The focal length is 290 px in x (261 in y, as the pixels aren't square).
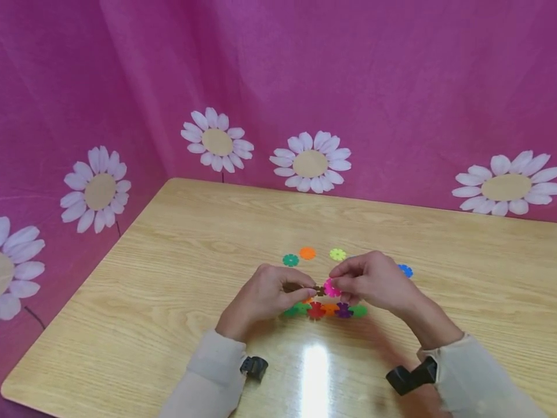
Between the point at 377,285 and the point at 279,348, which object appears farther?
the point at 279,348

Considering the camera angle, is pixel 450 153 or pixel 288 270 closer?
pixel 288 270

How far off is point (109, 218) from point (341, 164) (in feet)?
1.685

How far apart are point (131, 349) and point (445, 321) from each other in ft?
1.485

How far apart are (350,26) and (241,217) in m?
0.453

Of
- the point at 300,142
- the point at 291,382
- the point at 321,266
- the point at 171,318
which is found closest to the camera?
the point at 291,382

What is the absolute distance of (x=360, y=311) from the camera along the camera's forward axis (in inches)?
19.71

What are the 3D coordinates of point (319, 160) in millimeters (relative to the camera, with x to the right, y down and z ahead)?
(91, -122, 671)

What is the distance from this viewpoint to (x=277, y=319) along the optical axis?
49.5cm

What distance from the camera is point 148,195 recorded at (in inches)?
27.71

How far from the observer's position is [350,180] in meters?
0.699

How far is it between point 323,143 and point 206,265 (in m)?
0.380

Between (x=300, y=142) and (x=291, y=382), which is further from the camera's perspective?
(x=300, y=142)

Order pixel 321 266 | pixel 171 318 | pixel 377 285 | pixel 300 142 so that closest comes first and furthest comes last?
pixel 377 285, pixel 171 318, pixel 321 266, pixel 300 142

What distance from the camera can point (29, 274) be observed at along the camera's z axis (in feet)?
1.281

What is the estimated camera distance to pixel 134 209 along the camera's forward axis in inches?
25.65

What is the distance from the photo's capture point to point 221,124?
648mm

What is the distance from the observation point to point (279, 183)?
0.753 metres

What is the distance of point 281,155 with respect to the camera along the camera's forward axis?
2.200 feet

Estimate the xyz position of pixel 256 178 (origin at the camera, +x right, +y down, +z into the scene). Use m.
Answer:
(-0.056, -0.087, 0.747)

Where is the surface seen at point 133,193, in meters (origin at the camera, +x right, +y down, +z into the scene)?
(-0.328, -0.039, 0.631)

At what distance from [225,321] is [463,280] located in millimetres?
445

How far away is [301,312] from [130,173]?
46.8 centimetres
